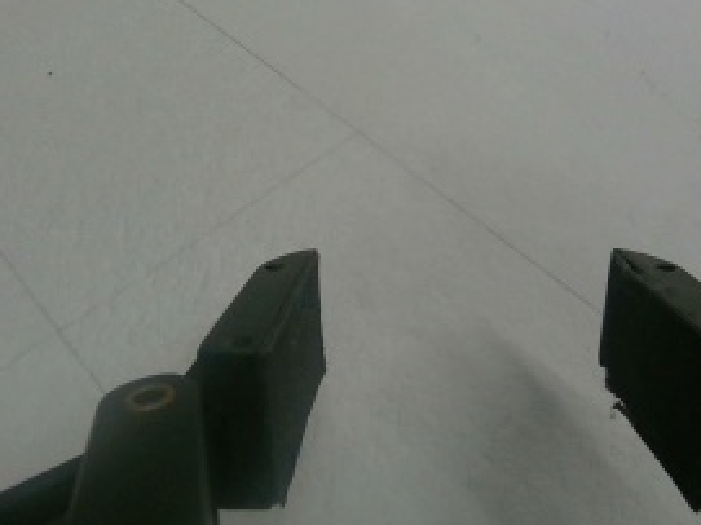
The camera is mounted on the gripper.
Between the surface at (x=283, y=396) and the surface at (x=544, y=479), the distance is 6 cm.
The depth of the surface at (x=283, y=396) is 8 cm.
From the lens, the surface at (x=342, y=471) is about 11 cm away.
Along the camera's viewing axis, the surface at (x=544, y=479) is 11 cm out.
